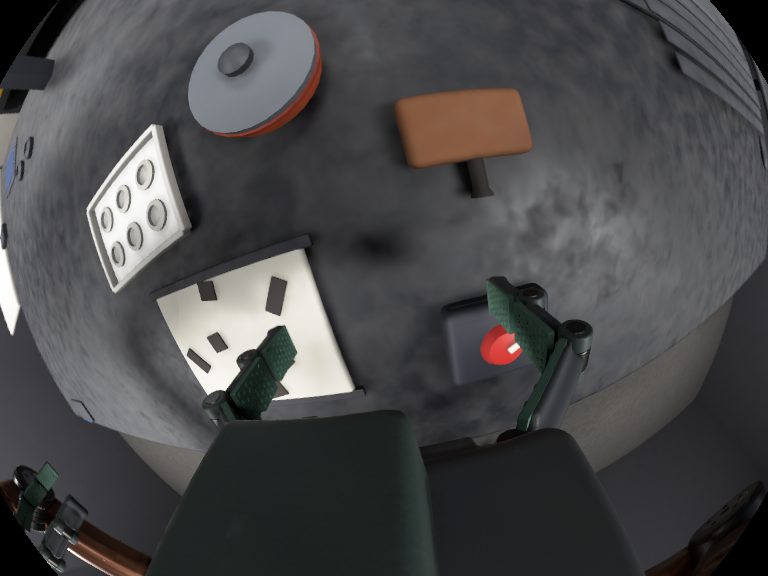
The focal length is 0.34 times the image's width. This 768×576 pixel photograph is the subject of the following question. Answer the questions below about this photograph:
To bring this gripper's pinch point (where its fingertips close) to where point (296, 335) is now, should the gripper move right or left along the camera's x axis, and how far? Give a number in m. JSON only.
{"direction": "left", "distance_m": 0.088}

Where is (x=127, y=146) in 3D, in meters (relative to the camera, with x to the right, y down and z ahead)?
(-0.322, -0.177, 0.179)

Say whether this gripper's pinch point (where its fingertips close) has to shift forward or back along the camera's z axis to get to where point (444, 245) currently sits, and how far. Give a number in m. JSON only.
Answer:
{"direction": "forward", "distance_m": 0.055}

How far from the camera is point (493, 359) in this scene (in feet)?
0.741

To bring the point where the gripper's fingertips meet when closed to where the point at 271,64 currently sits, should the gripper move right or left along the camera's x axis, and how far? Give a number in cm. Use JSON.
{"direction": "left", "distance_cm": 8.8}

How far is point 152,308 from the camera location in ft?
0.831

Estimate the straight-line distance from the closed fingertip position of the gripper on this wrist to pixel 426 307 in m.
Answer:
0.085

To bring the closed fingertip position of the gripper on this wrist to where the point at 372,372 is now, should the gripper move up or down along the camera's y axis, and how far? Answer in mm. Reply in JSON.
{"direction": "down", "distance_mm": 71}

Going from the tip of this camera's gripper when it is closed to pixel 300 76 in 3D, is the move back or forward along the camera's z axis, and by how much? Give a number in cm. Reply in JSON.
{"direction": "back", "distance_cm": 2.6}

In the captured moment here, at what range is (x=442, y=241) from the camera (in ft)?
0.737

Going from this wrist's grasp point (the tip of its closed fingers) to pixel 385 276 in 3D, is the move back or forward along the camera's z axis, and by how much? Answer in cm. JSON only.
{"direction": "forward", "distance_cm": 6.5}

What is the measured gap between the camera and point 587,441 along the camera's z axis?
1539 mm

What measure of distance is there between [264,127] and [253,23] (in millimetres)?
108

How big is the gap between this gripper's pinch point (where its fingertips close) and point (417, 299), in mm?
79

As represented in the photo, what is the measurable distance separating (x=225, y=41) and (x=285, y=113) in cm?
10.5

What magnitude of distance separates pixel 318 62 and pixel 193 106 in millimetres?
116

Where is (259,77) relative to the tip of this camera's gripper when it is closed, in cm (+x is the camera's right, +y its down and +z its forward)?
(-9.8, -18.4, -3.1)

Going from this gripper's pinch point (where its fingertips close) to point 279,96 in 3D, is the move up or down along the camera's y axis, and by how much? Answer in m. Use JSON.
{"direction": "up", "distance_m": 0.165}

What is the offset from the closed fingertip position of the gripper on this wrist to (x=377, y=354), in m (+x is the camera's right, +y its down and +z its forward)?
(-0.008, 0.048, 0.094)

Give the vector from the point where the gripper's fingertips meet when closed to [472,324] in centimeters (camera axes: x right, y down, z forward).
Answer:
(7.8, 1.2, 5.3)
